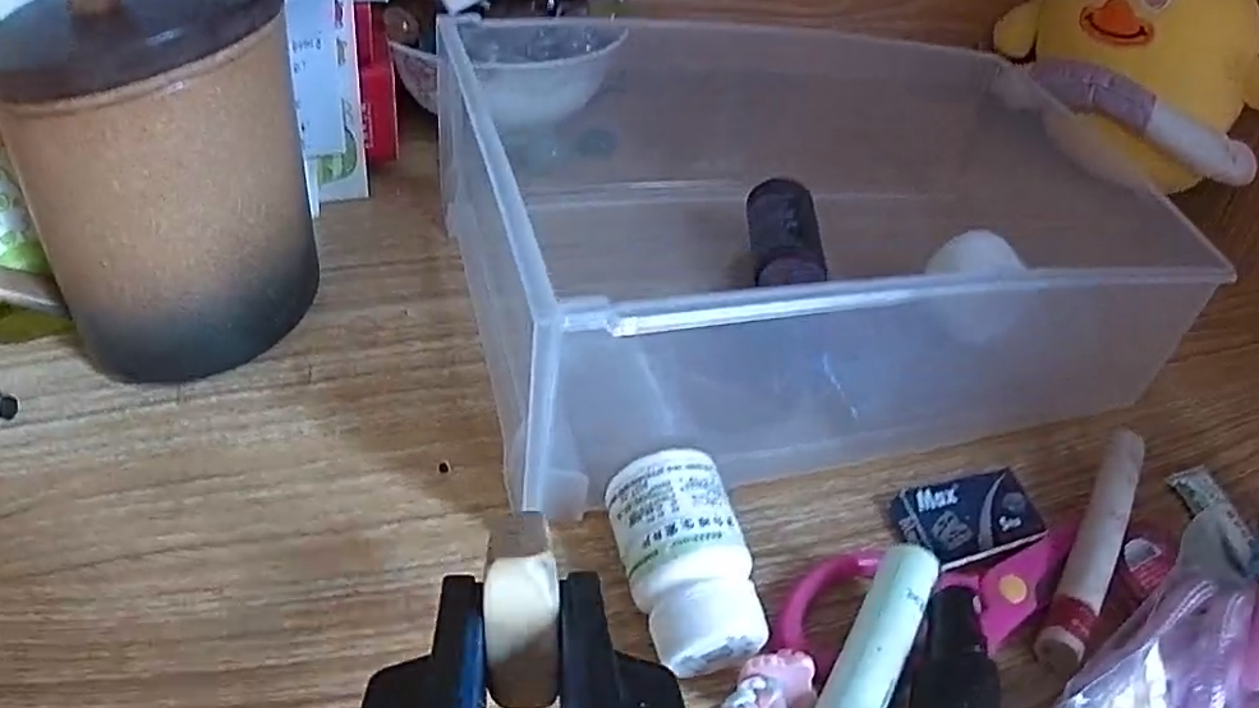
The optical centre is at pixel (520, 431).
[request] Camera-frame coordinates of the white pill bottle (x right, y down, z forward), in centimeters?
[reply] (3.4, 3.0, 17.2)
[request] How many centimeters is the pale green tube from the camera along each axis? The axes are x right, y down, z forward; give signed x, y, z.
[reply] (7.4, 6.1, 15.3)
